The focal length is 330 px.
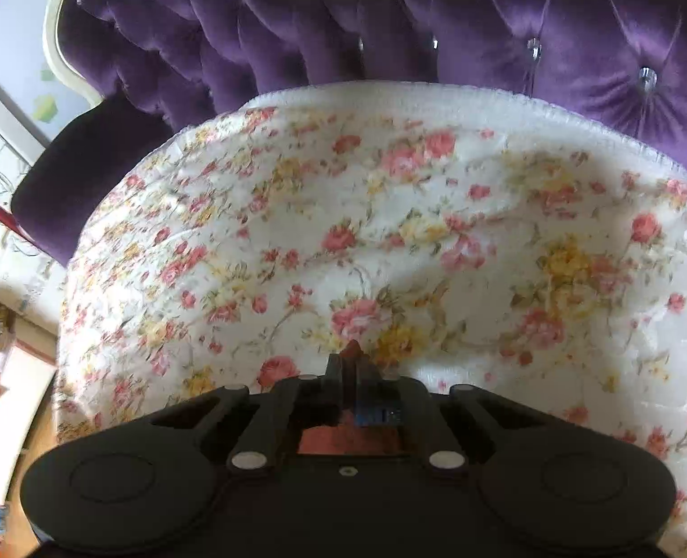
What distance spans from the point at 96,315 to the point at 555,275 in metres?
0.463

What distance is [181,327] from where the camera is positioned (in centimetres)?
25.2

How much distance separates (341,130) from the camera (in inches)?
12.02

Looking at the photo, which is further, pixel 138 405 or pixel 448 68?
pixel 448 68

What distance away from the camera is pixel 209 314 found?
0.245m

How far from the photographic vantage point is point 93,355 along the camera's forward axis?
301mm

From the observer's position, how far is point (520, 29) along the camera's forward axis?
7.43 inches

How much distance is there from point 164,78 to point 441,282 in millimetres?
597

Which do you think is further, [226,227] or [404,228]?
[226,227]

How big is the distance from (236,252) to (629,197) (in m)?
0.301

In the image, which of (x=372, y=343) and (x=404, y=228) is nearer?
(x=372, y=343)

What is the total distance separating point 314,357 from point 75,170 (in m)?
0.635

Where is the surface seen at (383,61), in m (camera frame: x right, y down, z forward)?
(0.044, -0.245, 0.320)

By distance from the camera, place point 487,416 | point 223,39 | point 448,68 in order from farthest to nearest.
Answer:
point 223,39
point 448,68
point 487,416

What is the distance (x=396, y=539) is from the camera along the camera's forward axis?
0.125 ft

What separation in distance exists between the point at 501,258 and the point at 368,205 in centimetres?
10.3

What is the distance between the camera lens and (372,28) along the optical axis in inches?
11.55

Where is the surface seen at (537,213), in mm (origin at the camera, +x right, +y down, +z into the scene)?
(119, -41, 180)

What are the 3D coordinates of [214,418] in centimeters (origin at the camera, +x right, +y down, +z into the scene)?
(-3.0, 3.2, 7.0)

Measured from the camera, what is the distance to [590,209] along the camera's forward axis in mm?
166

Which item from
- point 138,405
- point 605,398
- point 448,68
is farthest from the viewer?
point 448,68

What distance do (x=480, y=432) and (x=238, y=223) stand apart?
0.272 meters

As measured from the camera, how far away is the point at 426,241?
0.203 metres
